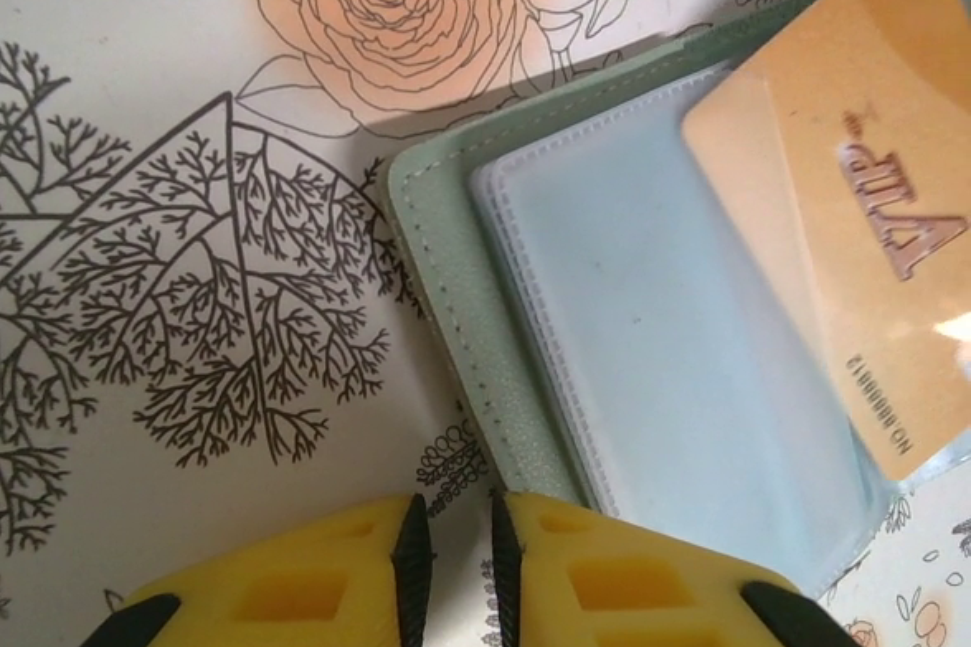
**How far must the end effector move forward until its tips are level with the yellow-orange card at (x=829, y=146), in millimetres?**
35 mm

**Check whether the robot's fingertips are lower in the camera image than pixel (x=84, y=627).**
no

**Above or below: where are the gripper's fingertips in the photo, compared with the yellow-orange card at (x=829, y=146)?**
below

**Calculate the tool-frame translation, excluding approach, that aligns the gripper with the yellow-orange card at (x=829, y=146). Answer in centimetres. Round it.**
6 cm to the right, 5 cm up

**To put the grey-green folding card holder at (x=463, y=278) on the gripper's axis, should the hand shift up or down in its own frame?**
up

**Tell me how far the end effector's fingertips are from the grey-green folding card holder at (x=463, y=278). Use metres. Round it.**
0.04 m

